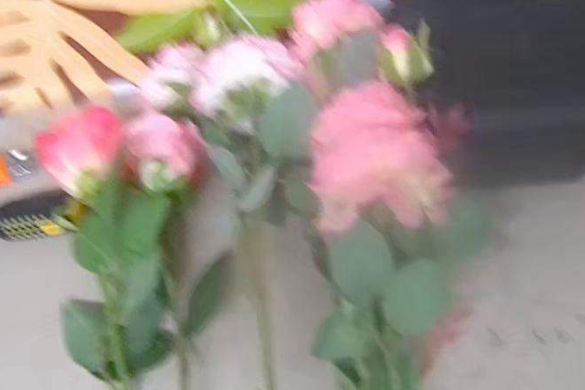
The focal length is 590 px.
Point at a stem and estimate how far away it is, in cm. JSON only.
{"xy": [252, 228], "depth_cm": 41.0}
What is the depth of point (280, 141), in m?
0.377
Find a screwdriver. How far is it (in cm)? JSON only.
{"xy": [30, 217], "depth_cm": 42.1}
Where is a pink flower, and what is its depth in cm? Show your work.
Position in the image: (376, 148)
Edges: (314, 160), (438, 150)
Apparent span = √((438 - 314)² + (160 - 150)²) = 124 px
Actual span ≈ 6.9 cm
Distance from the camera = focal length · actual span / apparent span = 590 · 6.9 / 124 = 32.8 cm
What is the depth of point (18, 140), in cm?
50.6
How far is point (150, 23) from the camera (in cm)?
49.4
